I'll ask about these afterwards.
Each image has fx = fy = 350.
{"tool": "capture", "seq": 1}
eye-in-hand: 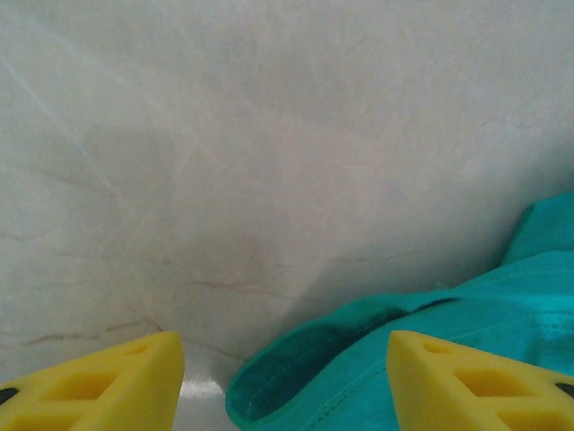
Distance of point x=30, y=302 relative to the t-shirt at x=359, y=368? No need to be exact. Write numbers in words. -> Nine centimetres
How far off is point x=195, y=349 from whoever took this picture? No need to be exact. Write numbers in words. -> Eleven centimetres
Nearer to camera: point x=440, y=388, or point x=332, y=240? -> Point x=440, y=388
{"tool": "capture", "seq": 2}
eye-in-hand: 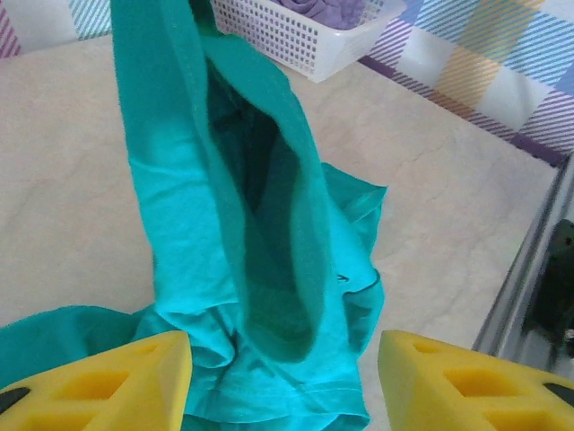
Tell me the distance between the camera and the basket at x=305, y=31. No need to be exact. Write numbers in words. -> Fifty-three centimetres
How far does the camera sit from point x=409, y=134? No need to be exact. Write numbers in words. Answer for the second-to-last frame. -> Thirteen centimetres
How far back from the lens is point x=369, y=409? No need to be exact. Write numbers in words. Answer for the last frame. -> Twenty-eight centimetres
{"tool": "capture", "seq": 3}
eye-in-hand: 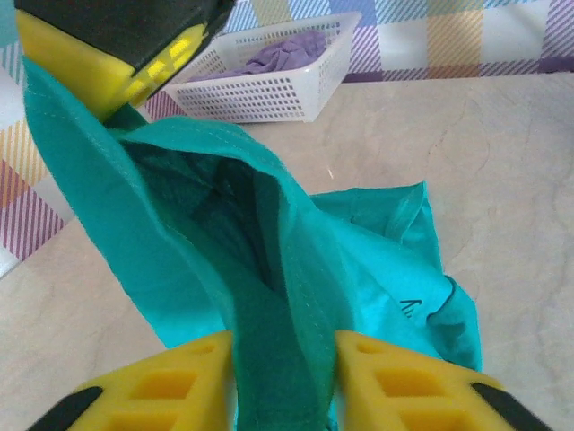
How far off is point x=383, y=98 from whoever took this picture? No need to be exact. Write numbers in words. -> Fifty-nine centimetres
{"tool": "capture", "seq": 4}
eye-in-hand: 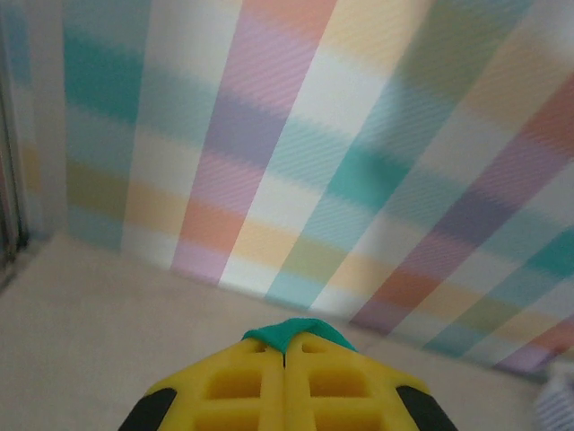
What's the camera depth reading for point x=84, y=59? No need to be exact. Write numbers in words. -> Thirty-nine centimetres
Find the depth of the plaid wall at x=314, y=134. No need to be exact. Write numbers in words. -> Forty-four centimetres
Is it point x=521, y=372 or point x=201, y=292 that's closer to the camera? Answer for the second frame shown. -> Point x=521, y=372
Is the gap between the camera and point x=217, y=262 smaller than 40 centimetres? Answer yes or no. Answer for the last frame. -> No
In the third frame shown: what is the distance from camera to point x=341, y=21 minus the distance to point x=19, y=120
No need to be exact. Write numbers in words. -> Thirteen centimetres
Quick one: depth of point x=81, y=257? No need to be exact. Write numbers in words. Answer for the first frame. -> Nine centimetres
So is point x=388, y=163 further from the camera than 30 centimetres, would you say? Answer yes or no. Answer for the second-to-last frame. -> Yes
